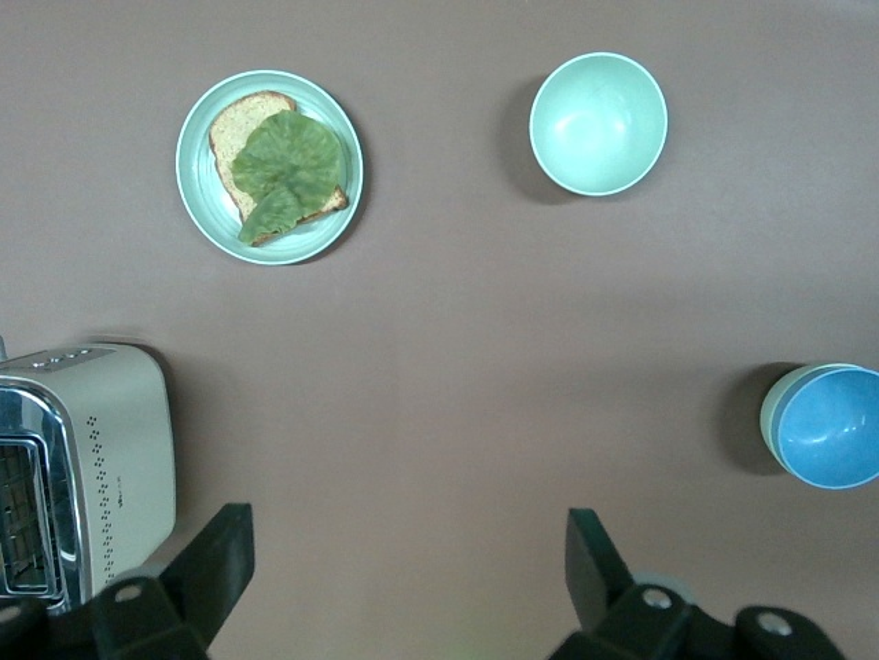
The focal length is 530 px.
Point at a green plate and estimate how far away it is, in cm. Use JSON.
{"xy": [192, 180], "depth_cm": 56.8}
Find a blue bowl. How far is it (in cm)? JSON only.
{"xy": [832, 429], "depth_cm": 59.7}
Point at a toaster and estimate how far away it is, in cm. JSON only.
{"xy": [96, 454], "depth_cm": 48.6}
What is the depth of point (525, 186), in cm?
58.1
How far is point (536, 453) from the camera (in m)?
0.630
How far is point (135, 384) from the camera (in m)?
0.552
